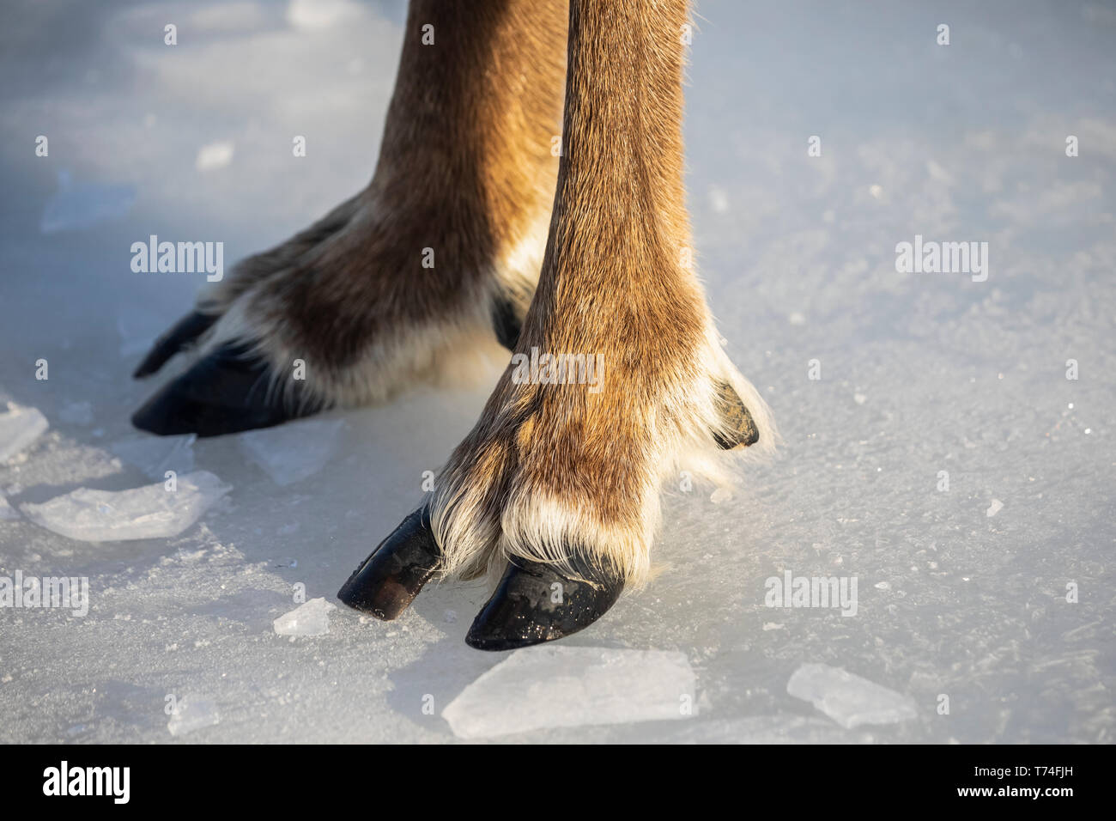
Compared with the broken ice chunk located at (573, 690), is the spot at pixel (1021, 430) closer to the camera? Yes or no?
no
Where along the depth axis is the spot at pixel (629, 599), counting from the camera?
around 0.702 metres
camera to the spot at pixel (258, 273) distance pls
around 0.866 metres
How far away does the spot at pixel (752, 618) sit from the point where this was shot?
around 0.688 metres
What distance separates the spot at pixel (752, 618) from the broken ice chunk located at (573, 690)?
around 0.084 metres
